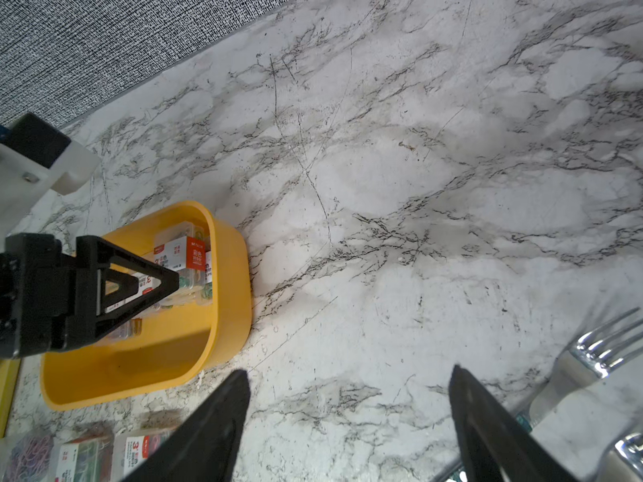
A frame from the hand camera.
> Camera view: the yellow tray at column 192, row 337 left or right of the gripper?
left
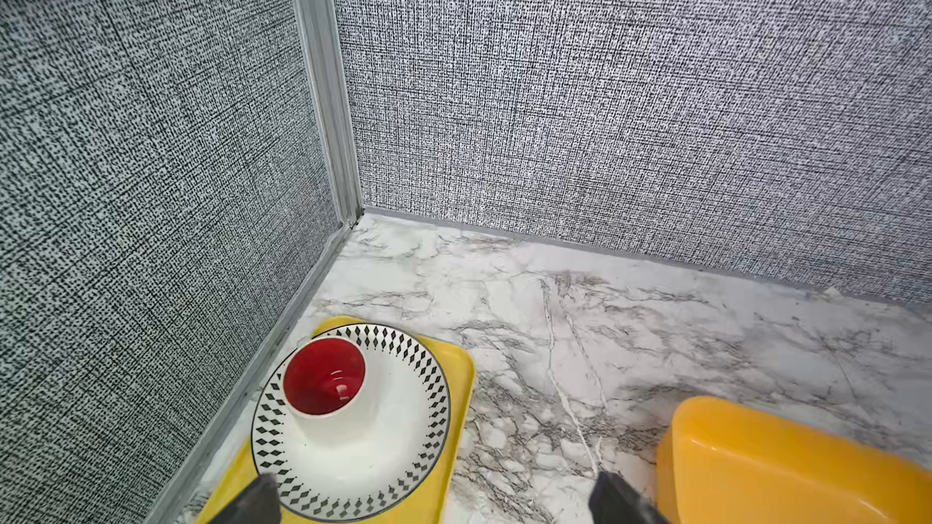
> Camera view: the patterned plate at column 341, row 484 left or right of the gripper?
left
